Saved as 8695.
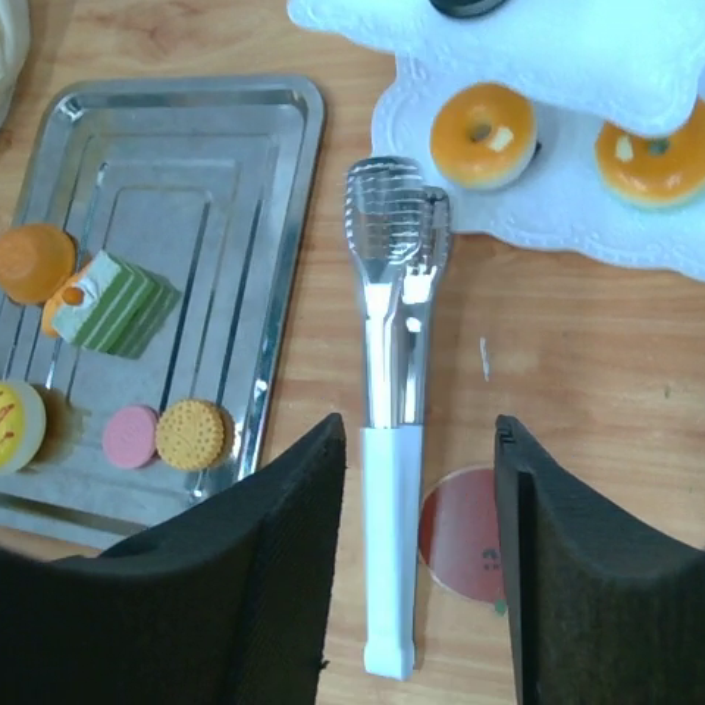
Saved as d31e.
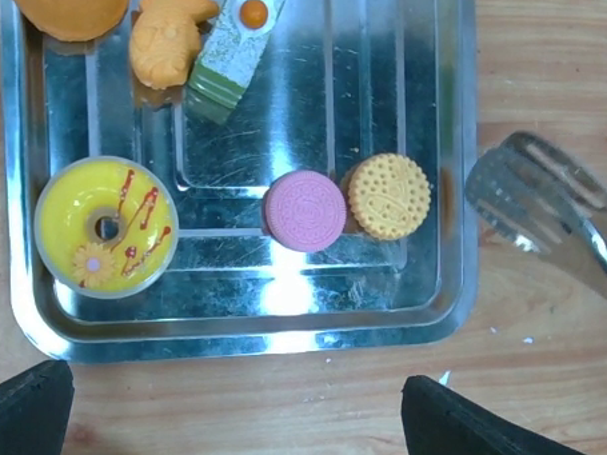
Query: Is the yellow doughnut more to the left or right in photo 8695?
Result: right
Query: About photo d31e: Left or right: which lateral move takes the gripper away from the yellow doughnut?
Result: right
